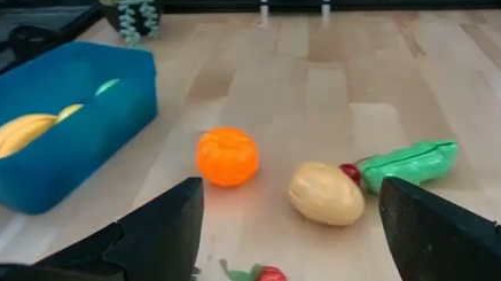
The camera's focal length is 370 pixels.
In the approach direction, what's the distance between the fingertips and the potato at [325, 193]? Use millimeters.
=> 133
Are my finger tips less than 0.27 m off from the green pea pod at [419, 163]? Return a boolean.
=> True
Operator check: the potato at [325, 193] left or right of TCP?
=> right
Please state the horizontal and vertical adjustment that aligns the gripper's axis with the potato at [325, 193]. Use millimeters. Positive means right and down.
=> [36, 73]
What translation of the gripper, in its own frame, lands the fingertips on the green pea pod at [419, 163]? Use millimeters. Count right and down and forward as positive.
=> [114, 65, 165]
